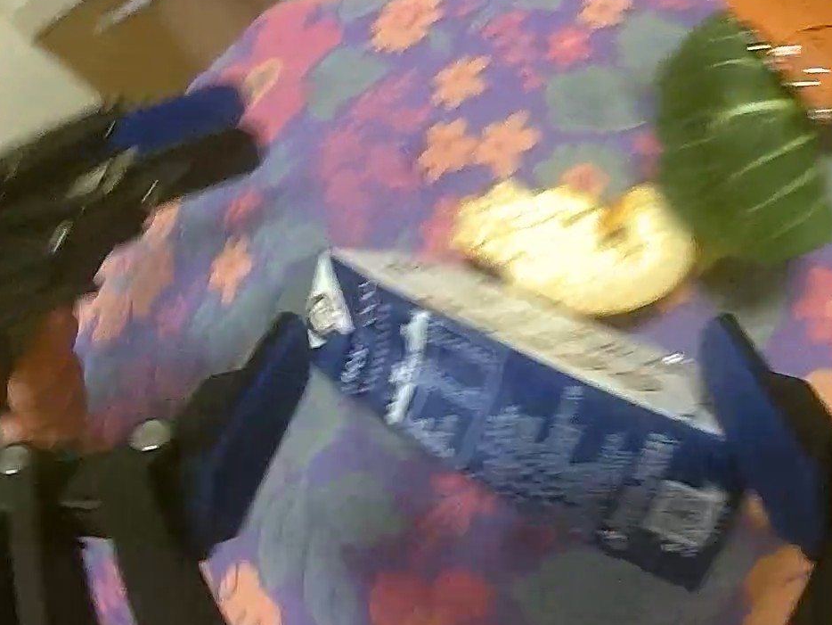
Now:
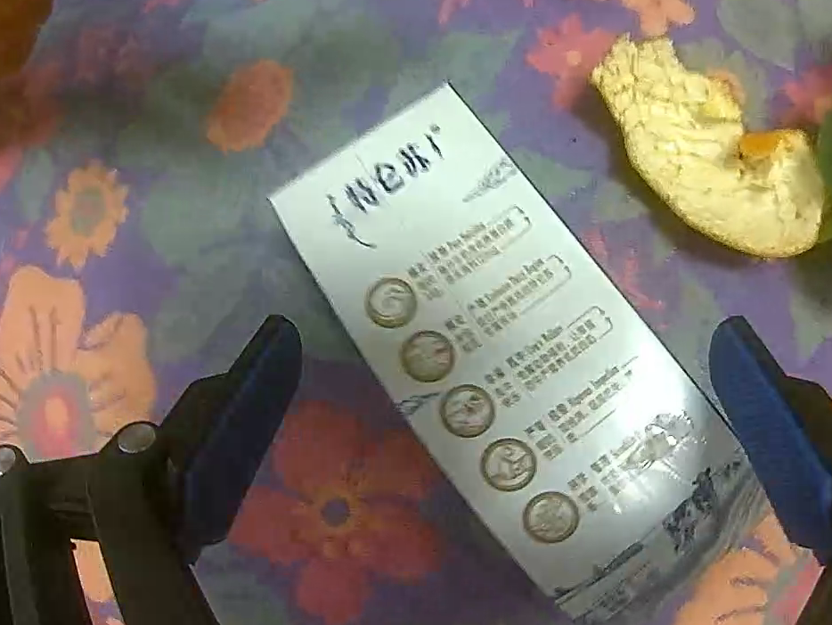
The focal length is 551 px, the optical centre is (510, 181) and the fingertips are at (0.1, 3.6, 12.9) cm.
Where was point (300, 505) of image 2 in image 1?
out of view
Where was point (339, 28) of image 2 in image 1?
[290, 300]
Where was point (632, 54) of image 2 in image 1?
[483, 208]
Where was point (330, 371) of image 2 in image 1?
[383, 545]
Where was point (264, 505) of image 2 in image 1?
out of view
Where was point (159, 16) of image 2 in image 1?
[171, 341]
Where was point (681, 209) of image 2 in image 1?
[573, 305]
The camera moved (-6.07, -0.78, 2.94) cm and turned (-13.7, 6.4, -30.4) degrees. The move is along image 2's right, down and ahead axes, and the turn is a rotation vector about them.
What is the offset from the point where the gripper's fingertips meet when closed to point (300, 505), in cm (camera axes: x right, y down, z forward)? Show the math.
Same point in image 1: out of view, so can't triangulate
Depth ≈ 12.6 cm
Right of the camera ≈ -5.8 cm
Down from the camera ≈ 9.0 cm
From the fingertips = (right, down, depth) - fingertips = (-5.8, 9.0, 12.6) - (0.1, 3.6, 12.9) = (-5.9, 5.4, -0.3) cm
Between the fingers? no
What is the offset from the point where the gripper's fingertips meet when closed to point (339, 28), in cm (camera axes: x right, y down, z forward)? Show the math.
Same point in image 1: (290, 300)
Lens distortion: too large to triangulate
Depth ≈ 18.9 cm
Right of the camera ≈ -6.2 cm
Down from the camera ≈ -5.6 cm
From the fingertips = (right, down, depth) - fingertips = (-6.2, -5.6, 18.9) - (0.1, 3.6, 12.9) = (-6.3, -9.2, 6.0) cm
Between the fingers? no
